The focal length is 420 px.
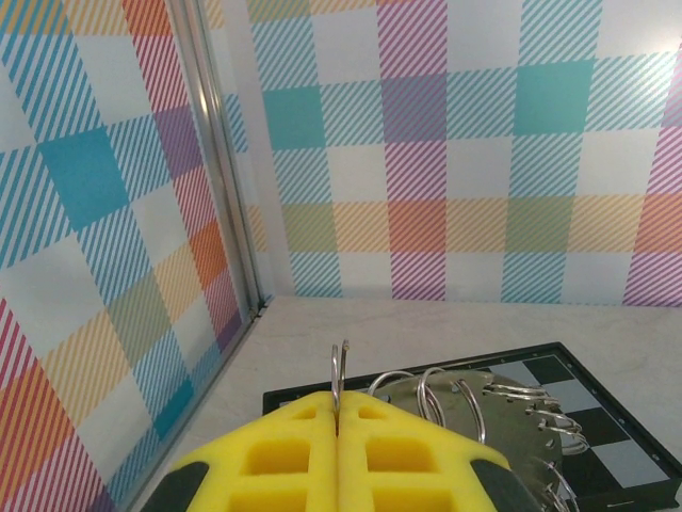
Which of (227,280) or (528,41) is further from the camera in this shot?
(227,280)

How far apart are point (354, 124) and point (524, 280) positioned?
1.161 ft

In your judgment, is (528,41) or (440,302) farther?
(440,302)

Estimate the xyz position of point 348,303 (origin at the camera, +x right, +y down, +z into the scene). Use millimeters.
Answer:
(23, 77, 704)

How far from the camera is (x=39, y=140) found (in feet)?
1.213

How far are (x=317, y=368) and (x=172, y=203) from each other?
29.6cm

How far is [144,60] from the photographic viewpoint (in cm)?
50.3

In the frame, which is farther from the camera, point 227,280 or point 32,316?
point 227,280

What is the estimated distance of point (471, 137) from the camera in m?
0.577

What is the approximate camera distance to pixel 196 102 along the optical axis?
604 mm

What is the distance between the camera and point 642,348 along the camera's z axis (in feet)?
1.740

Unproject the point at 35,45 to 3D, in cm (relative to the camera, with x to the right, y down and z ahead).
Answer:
(-26.4, -18.7, 36.5)

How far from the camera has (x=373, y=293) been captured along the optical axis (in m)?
0.719

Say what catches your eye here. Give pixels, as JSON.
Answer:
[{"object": "silvery keyring", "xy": [485, 411]}]

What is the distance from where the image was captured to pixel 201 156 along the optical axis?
24.80 inches

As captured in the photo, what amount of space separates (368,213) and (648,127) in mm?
384

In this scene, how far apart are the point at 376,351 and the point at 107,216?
1.233 feet

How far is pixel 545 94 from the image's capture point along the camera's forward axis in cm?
53.5
